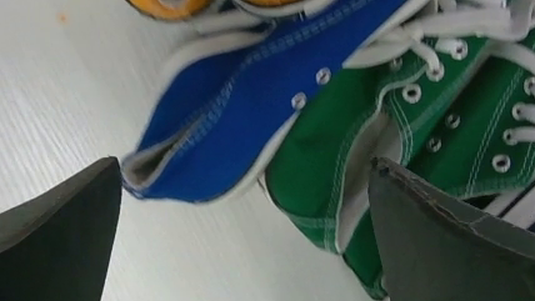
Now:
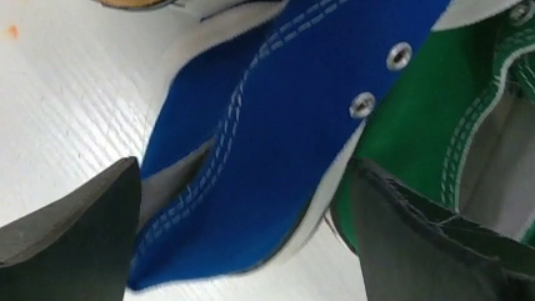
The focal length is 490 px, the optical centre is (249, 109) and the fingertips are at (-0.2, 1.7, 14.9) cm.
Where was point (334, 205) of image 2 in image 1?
[268, 169]
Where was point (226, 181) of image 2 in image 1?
[208, 140]
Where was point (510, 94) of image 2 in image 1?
[385, 113]
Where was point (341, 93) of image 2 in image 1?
[289, 91]
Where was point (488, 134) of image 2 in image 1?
[369, 135]
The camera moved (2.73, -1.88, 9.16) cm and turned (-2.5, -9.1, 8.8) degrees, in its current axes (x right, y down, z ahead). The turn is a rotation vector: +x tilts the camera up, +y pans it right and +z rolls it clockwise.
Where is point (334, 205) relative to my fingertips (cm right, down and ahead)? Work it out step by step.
Match in image 1: (268, 169)
Lens distortion: small
With the camera's turn undone = (268, 169) rotated by (2.5, 9.1, -8.8) degrees = (354, 139)
Parallax in y = 139 - 205 = -66 px
Pixels from centre = 139 - 109 = 30 px
Depth = (focal length · move down - pixels from centre · move ahead) / parallax = (490 · (-1.88) - 30 · 9.16) / (-66) = (-921.2 - 274.8) / (-66) = -1196 / (-66) = 18.1 cm
Right of the camera = (x - centre x) · depth / focal length = (334 - 249) · 18.1 / 490 = 3.1 cm
Down from the camera = (y - centre y) · depth / focal length = (205 - 109) · 18.1 / 490 = 3.5 cm
From the fingertips = (right, down, depth) - fingertips = (3.1, 3.5, 18.1) - (-0.2, 1.7, 14.9) = (3.3, 1.8, 3.2) cm
Between the fingers? no
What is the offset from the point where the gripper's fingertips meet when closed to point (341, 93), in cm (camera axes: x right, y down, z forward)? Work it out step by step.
Match in image 1: (289, 91)
Lens distortion: small
With the camera's turn undone = (289, 91) rotated by (2.5, 9.1, -8.8) degrees = (364, 57)
Parallax in y = 57 - 93 = -36 px
Pixels from centre = 57 - 109 = -52 px
Depth = (focal length · move down - pixels from centre · move ahead) / parallax = (490 · (-1.88) - (-52) · 9.16) / (-36) = (-921.2 - (-476.32)) / (-36) = -444.88 / (-36) = 12.4 cm
Right of the camera = (x - centre x) · depth / focal length = (341 - 249) · 12.4 / 490 = 2.3 cm
Down from the camera = (y - centre y) · depth / focal length = (93 - 109) · 12.4 / 490 = -0.4 cm
From the fingertips = (right, down, depth) - fingertips = (2.3, -0.4, 12.4) - (-0.2, 1.7, 14.9) = (2.5, -2.1, -2.5) cm
Between the fingers? no
